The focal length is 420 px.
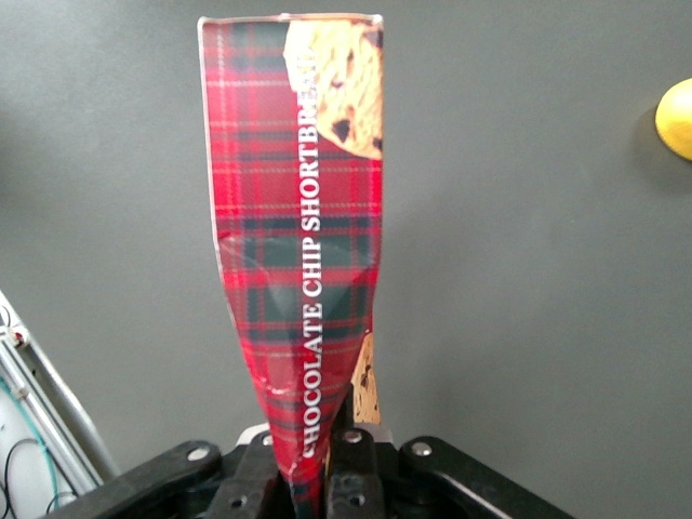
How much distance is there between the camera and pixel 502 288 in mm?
373

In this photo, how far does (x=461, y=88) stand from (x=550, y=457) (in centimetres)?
34.0

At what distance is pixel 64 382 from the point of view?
1.319 feet

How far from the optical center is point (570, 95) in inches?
14.60

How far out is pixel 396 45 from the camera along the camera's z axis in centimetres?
38.3

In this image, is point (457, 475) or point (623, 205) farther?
point (623, 205)

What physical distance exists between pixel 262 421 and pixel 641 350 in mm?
345

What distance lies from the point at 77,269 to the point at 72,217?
51mm

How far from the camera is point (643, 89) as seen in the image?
366 mm

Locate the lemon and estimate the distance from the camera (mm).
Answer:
(675, 117), 349 mm

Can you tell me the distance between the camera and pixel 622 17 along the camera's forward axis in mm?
368

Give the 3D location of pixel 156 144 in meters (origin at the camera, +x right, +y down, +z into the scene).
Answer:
(-0.184, -0.115, 0.398)

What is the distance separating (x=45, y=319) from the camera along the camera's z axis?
404 mm

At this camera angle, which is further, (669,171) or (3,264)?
(3,264)

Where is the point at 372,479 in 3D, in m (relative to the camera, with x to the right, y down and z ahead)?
(0.005, 0.048, 0.093)

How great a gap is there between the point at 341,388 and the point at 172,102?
0.38 meters

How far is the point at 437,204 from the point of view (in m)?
0.38

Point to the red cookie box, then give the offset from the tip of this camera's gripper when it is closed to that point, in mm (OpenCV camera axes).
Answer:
(297, 216), offset (0, -64, -65)
